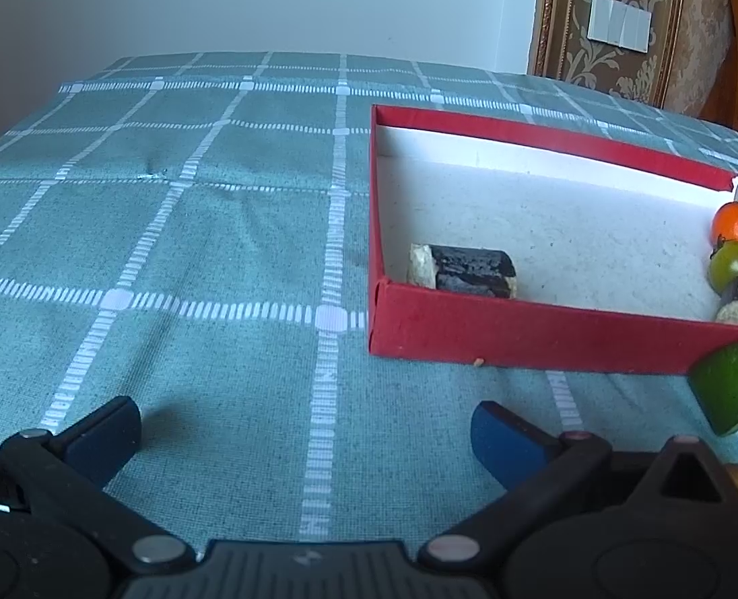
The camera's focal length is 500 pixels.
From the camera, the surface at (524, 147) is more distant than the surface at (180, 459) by 17.7 cm.
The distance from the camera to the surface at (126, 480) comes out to 13.2 cm.
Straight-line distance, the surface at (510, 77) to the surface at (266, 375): 55.5 cm.
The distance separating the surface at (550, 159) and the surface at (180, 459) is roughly 29.6 cm.
